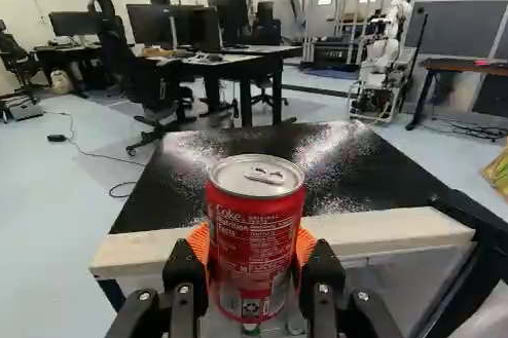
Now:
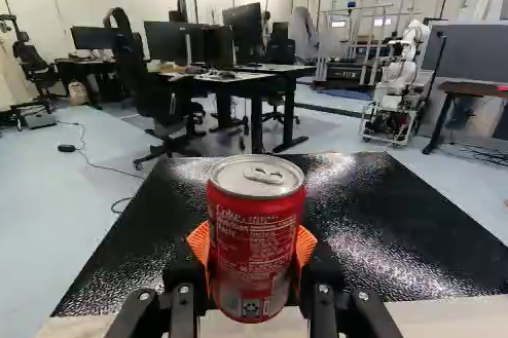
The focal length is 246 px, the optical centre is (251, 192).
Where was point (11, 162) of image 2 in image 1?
[2, 154]
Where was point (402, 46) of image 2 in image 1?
[384, 24]
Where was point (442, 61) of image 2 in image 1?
[424, 38]
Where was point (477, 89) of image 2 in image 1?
[457, 65]
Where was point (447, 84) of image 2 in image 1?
[429, 61]
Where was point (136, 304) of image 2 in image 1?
on the gripper
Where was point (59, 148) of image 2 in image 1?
[48, 138]
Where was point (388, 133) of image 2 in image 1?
[373, 111]
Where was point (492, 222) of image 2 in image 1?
[467, 189]
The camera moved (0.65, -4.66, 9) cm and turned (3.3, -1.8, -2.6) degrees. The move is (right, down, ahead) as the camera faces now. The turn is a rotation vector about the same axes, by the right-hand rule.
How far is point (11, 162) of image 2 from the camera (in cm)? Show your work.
Same point in image 1: (2, 154)
Lens distortion: too large to triangulate
Depth by eye ~ 242.5 cm
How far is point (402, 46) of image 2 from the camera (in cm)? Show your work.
Same point in image 1: (384, 24)
Lens distortion: small
Corrected for the turn = (384, 24) rotated by (-3.3, 1.8, 2.6) degrees = (396, 47)
Parallax in x = 396 - 402 = -6 px, too small to triangulate
Depth by eye ~ 209.0 cm
